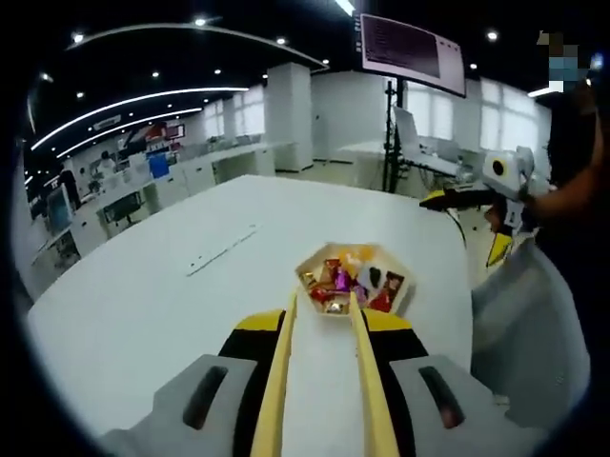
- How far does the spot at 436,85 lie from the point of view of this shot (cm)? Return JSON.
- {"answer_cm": 65.4}
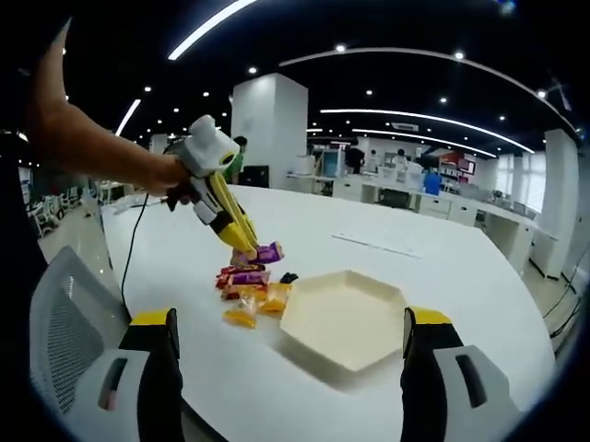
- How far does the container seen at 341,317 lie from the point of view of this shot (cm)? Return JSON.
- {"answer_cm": 28.6}
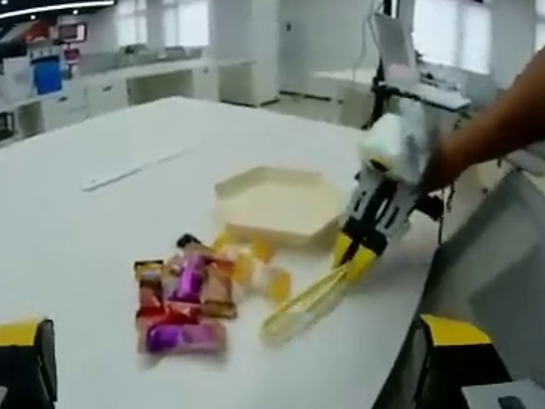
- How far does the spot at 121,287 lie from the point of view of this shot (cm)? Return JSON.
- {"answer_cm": 33.3}
